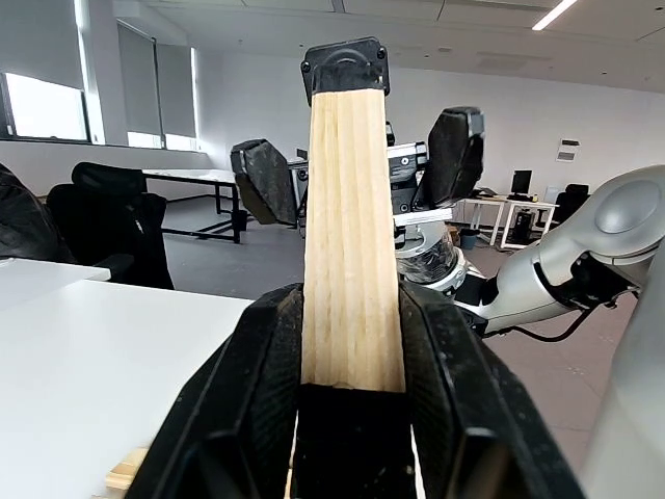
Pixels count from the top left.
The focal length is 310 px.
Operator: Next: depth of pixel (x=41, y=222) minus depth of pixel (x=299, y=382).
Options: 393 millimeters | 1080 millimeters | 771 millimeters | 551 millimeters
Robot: 771 millimeters
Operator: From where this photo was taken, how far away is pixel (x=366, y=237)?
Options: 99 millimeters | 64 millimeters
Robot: 99 millimeters
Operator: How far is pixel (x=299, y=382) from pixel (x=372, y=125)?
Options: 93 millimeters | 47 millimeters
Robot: 93 millimeters
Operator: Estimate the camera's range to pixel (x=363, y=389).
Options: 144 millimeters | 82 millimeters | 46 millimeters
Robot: 82 millimeters
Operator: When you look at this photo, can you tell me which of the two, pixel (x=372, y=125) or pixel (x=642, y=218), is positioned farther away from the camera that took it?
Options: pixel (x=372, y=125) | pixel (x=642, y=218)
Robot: pixel (x=642, y=218)
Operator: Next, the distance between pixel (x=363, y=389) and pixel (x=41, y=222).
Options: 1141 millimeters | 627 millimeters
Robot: 1141 millimeters
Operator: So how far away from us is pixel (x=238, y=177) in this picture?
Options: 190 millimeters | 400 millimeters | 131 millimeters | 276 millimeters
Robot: 131 millimeters
